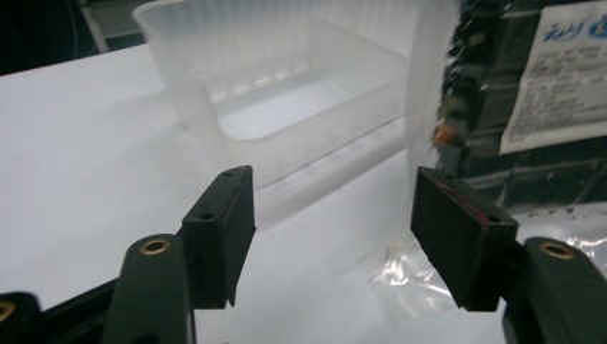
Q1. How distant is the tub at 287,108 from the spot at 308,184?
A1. 9.9 centimeters

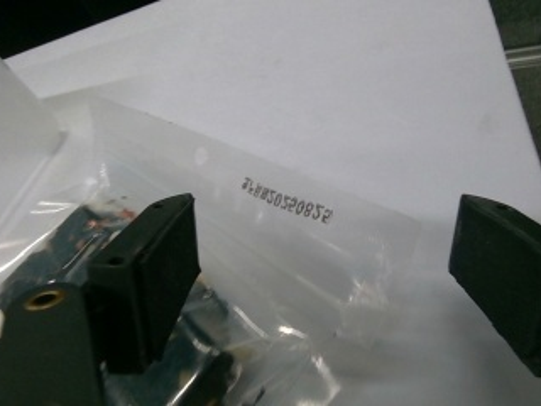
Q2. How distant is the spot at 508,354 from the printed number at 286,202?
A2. 9.3 centimeters

